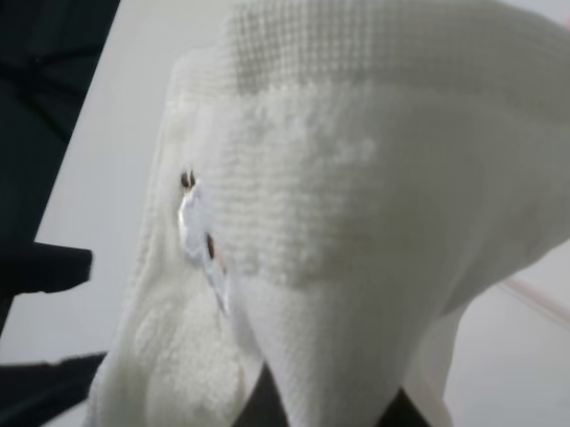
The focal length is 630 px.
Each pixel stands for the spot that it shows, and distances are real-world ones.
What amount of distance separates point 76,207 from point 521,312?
19.26 inches

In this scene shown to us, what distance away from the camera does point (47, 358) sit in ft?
2.218

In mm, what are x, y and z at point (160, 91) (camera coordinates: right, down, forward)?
(-112, -110, 580)

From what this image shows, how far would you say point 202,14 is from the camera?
1.794ft

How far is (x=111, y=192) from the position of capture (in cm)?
62.2

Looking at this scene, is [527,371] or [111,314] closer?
[527,371]

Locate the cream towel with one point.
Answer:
[365,203]

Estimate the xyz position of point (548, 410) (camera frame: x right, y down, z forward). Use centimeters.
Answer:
(12.5, 9.3, 30.0)

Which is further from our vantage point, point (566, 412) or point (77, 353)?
point (77, 353)

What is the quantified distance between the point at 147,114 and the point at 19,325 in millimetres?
312

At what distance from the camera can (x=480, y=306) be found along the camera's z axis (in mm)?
332

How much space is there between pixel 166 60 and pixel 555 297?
15.89 inches

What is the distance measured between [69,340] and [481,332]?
0.453 metres

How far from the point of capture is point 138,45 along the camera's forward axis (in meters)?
0.619

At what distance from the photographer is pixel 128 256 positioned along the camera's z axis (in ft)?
1.924

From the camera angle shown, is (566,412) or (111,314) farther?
(111,314)

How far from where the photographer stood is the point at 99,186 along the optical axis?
0.641 meters

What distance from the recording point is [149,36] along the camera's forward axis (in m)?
0.606
